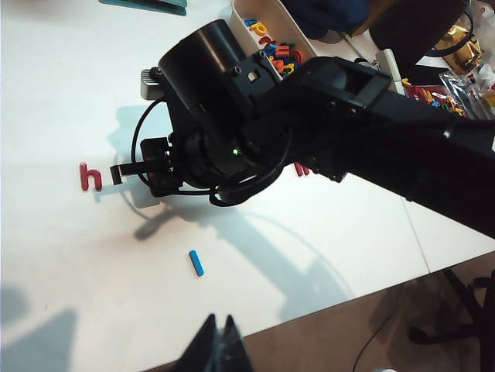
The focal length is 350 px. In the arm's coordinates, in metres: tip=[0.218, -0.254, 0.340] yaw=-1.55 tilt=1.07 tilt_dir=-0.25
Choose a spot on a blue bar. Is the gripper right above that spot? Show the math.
Blue bar: at (193, 255)
Where the gripper would land: (98, 361)
Error right in the picture ≈ 0.079 m
Error up in the picture ≈ 0.115 m
Picture right, in the arm's axes = (cos(yaw), sin(yaw)) = (cos(-1.55), sin(-1.55)) = (0.021, -1.000)
Picture up, in the arm's axes = (-sin(yaw), cos(yaw)) = (1.000, 0.021)
Move = error right × picture right + error up × picture up = 0.079 × (0.021, -1.000) + 0.115 × (1.000, 0.021) = (0.117, -0.077) m
Target = tip + move = (0.218, -0.254) + (0.117, -0.077) = (0.335, -0.331) m
Length of the move = √(0.117² + (-0.077)²) = 0.140 m
Lined up (within 0.02 m)? 0.140 ≥ 0.02, so no
